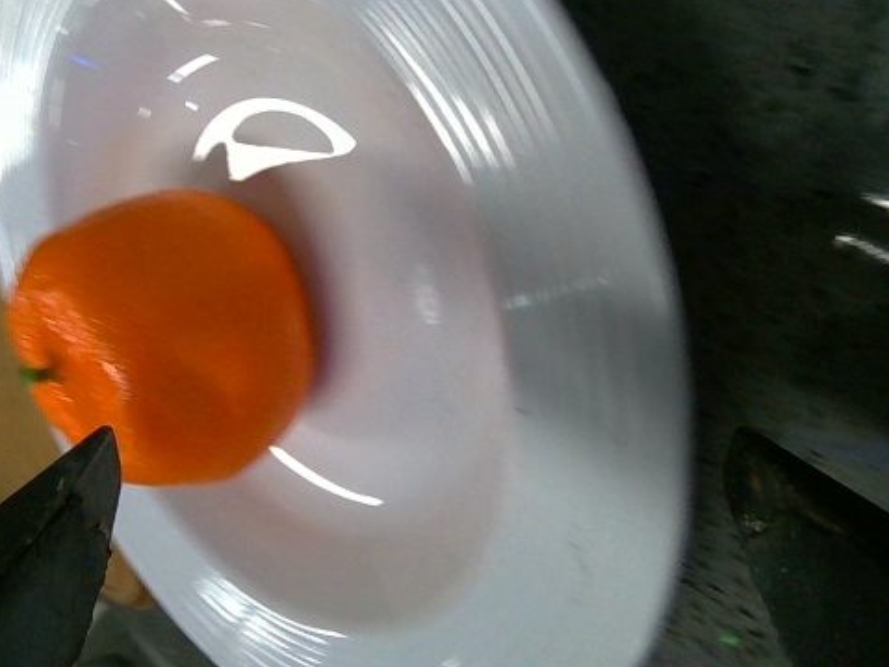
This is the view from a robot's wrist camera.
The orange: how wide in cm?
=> 6.5 cm
